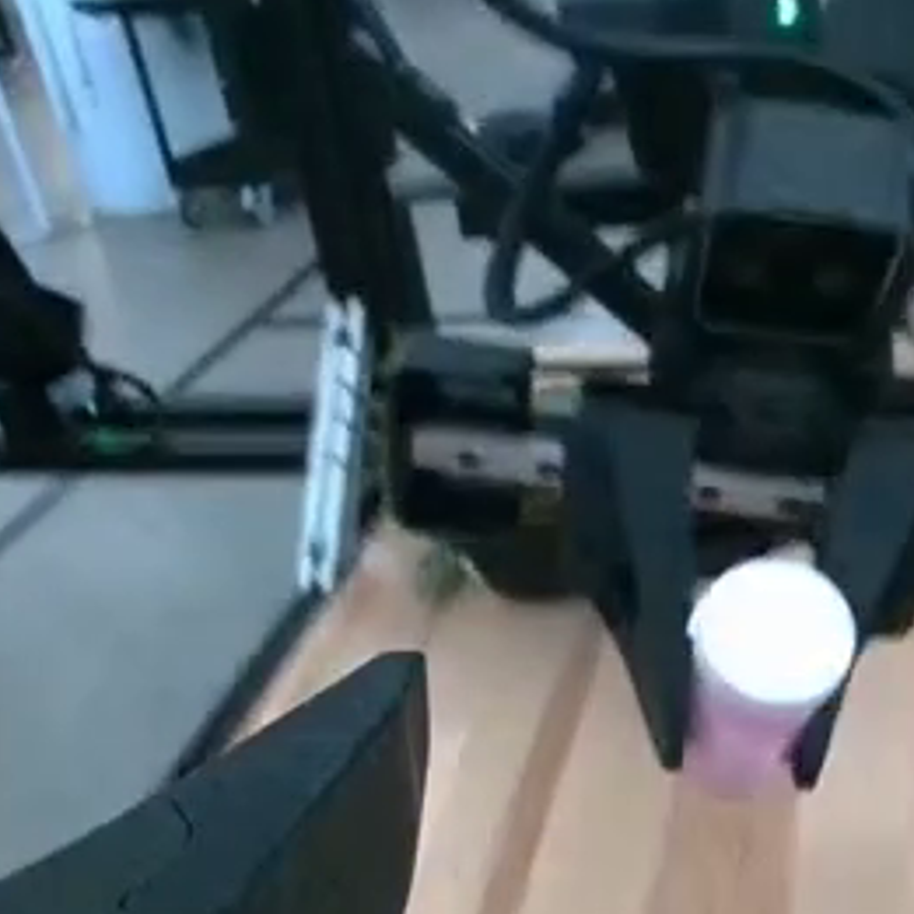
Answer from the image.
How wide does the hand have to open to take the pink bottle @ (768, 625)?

0.024 m

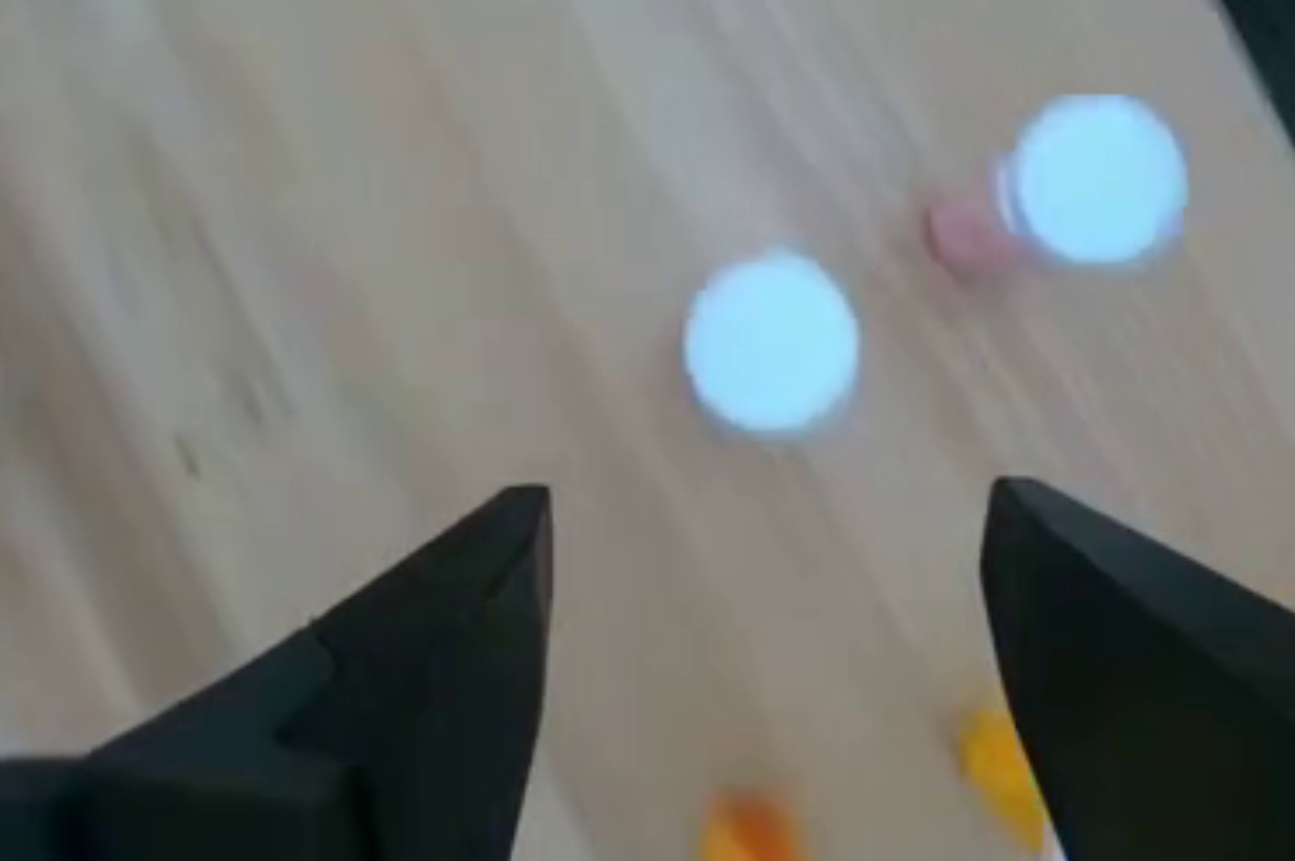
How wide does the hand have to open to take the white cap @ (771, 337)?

0.026 m

